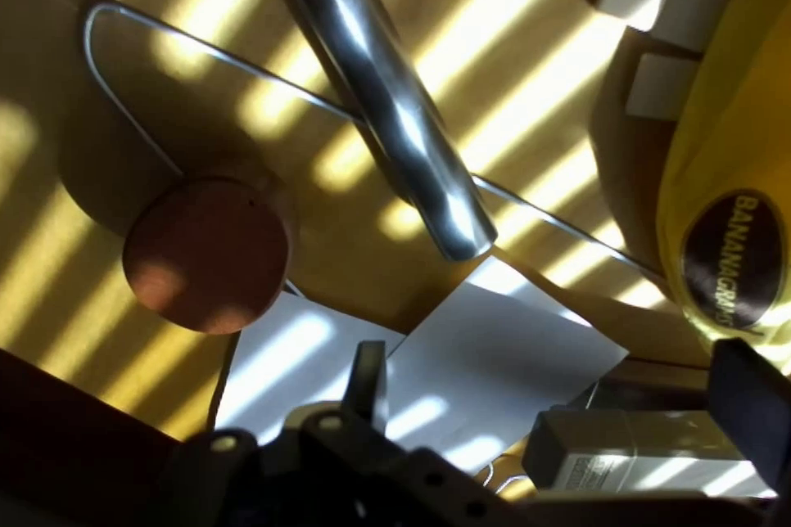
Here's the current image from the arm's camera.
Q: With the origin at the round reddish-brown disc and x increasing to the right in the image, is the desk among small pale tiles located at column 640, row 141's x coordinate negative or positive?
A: positive
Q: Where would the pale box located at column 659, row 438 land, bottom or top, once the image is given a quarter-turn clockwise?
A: bottom
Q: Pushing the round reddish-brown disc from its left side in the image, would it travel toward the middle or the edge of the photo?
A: the middle
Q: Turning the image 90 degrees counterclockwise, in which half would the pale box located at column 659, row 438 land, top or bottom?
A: top
